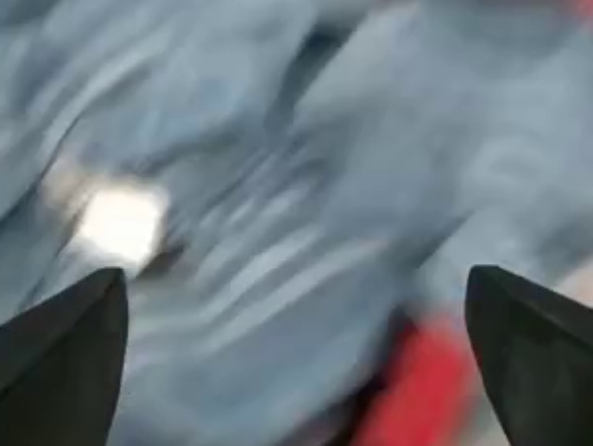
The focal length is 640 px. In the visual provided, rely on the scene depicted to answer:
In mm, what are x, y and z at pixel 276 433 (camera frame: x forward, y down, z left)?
(261, 84, 9)

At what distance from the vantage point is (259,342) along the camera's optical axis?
0.878 ft

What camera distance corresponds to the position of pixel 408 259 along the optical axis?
0.265m

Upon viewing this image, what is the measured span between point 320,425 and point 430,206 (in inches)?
3.95

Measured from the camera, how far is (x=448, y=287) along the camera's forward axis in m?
0.251

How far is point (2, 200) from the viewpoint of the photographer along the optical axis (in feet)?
1.043

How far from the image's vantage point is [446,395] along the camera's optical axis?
0.235 metres

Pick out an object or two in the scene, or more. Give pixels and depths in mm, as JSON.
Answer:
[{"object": "striped garment", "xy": [251, 222], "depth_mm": 281}]

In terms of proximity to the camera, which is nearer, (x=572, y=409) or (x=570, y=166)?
(x=572, y=409)

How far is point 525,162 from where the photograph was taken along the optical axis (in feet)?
0.848

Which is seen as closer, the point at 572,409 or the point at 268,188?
the point at 572,409

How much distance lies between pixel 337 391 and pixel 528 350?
0.180m

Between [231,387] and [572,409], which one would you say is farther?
[231,387]

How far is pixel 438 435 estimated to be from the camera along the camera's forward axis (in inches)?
9.02

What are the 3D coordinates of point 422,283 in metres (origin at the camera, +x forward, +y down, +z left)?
(0.258, 0.023, -0.048)

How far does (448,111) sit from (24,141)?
0.212 m

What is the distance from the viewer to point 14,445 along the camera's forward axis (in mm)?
64
